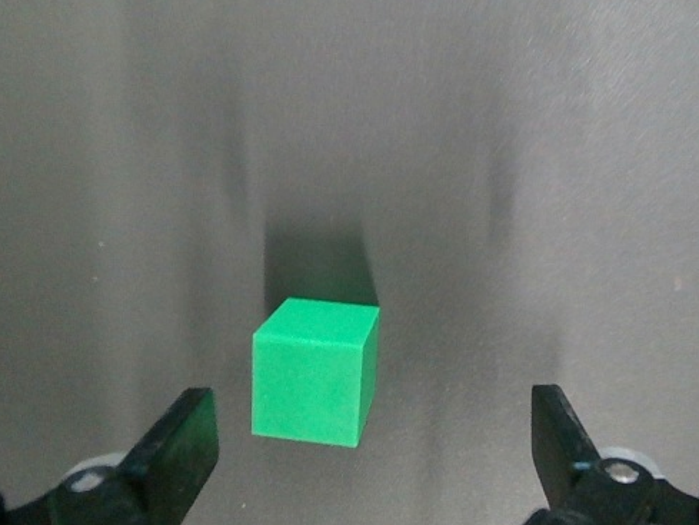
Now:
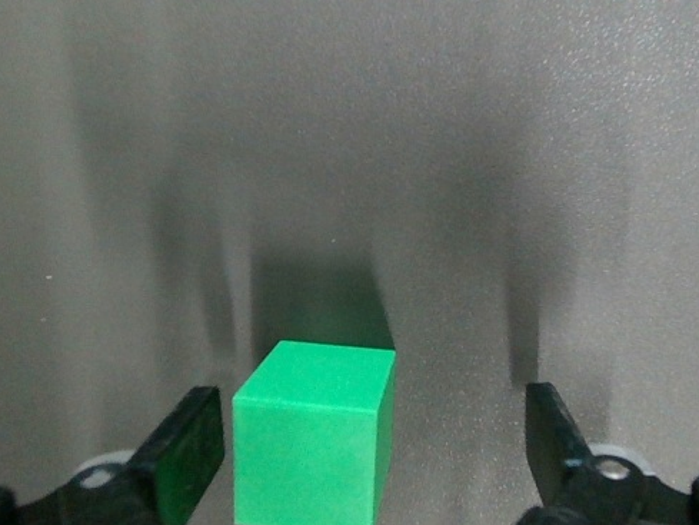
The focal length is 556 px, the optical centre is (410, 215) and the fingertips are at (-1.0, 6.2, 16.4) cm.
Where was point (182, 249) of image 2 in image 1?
[207, 226]
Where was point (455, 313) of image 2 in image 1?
[427, 279]
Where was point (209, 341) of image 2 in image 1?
[229, 298]
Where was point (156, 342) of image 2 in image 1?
[184, 302]
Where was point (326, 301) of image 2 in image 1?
[325, 266]
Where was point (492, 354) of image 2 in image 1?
[457, 312]
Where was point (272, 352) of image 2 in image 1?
[281, 306]
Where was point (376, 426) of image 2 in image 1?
[362, 359]
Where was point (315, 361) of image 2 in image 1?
[315, 313]
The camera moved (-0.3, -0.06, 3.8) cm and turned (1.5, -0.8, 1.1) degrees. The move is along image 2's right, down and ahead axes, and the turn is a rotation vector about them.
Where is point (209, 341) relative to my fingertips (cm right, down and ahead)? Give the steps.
Same point in image 1: (229, 298)
Lens distortion: small
Without the rotation = (229, 298) rotated by (-1.5, 0.8, -1.1) degrees = (239, 316)
Parallax in x = 239 − 209 = 30 px
Pixels from centre = 239 − 410 = -171 px
Depth = (focal length × move right − pixels from centre × move ahead) ÷ parallax = (556 × (-0.3) − (-171) × 3.8) ÷ 30 = (-166.8 − (-649.8)) ÷ 30 = 483 ÷ 30 = 16.1 cm
Right of the camera = (x − centre x) × depth ÷ focal length = (209 − 410) × 16.1 ÷ 556 = -5.8 cm
Down from the camera = (y − centre y) × depth ÷ focal length = (341 − 215) × 16.1 ÷ 556 = 3.6 cm
Offset = (right, down, depth) − fingertips = (-5.8, 3.6, 16.1) − (-1.0, 6.2, 16.4) = (-4.8, -2.6, -0.3) cm
Would closing now pinch that exact spot? no
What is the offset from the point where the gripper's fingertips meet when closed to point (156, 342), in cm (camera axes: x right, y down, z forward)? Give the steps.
Same point in image 1: (184, 302)
Lens distortion: small
Without the rotation = (184, 302) rotated by (-1.5, 0.8, -1.1) degrees = (194, 321)
Parallax in x = 194 − 156 = 38 px
Pixels from centre = 194 − 410 = -216 px
Depth = (focal length × move right − pixels from centre × move ahead) ÷ parallax = (556 × (-0.3) − (-216) × 3.8) ÷ 38 = (-166.8 − (-820.8)) ÷ 38 = 654 ÷ 38 = 17.2 cm
Right of the camera = (x − centre x) × depth ÷ focal length = (156 − 410) × 17.2 ÷ 556 = -7.9 cm
Down from the camera = (y − centre y) × depth ÷ focal length = (342 − 215) × 17.2 ÷ 556 = 3.9 cm
Offset = (right, down, depth) − fingertips = (-7.9, 3.9, 17.2) − (-1.0, 6.2, 16.4) = (-6.9, -2.3, 0.8) cm
Would closing now pinch that exact spot? no
